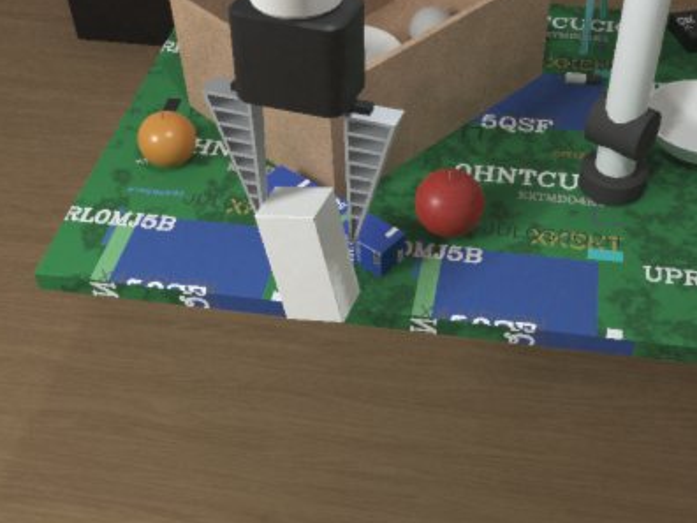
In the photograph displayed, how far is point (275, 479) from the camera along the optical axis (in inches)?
73.19

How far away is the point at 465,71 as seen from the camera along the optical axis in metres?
1.304

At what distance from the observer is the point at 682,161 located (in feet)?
4.245

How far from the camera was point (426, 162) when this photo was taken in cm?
131.0

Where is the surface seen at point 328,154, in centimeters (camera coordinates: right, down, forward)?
(-2.3, -12.8, 120.5)

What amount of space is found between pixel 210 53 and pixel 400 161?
277mm

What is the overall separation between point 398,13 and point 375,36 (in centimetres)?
13.8

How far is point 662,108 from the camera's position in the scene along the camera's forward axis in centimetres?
133.5

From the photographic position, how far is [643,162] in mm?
1240

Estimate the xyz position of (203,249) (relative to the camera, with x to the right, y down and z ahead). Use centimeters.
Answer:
(-17.2, -1.5, 121.0)

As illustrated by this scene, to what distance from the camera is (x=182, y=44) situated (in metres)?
1.343

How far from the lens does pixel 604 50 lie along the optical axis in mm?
1482

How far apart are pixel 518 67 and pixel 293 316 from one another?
2.428 feet

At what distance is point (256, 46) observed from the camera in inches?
24.78

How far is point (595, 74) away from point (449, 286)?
0.458m

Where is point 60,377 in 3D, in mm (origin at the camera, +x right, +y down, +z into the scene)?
(-579, 234, 2056)
